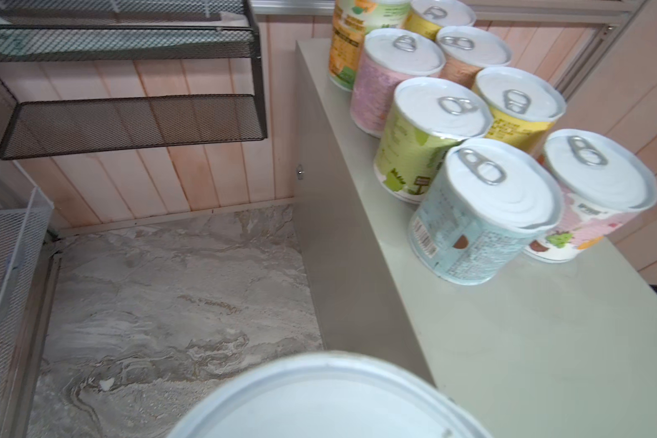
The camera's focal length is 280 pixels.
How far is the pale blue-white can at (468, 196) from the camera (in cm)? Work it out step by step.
Actual span ≈ 6.9 cm
Endpoints: (443, 165), (516, 255)
Span in the image = sqrt((516 - 443)^2 + (255 - 165)^2) = 116 px
Depth = focal length * actual span / span in the image = 280 * 6.9 / 116 = 16.7 cm
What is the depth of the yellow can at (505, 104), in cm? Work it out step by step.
Actual span ≈ 6.1 cm
Endpoints: (479, 95), (555, 121)
Span in the image = sqrt((555 - 479)^2 + (121 - 95)^2) = 80 px
Depth = focal length * actual span / span in the image = 280 * 6.1 / 80 = 21.4 cm
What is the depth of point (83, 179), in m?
0.541
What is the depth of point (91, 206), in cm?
58.8
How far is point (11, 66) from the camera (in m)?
0.374
